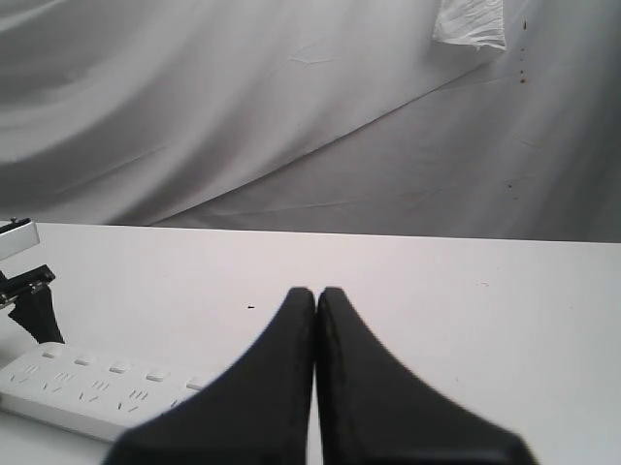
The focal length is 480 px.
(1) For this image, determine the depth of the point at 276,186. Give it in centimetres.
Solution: 132.6 cm
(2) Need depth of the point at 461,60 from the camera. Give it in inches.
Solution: 42.5 in
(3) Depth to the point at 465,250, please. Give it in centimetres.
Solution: 65.2 cm
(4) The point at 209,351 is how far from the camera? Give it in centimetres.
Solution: 49.6 cm
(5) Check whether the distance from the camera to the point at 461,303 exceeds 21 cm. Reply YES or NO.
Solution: YES
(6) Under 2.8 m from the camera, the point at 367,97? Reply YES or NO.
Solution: YES
